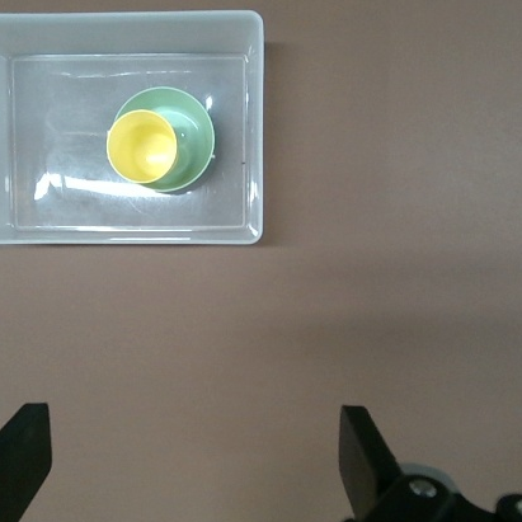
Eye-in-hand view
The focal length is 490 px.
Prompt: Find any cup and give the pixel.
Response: (141, 145)

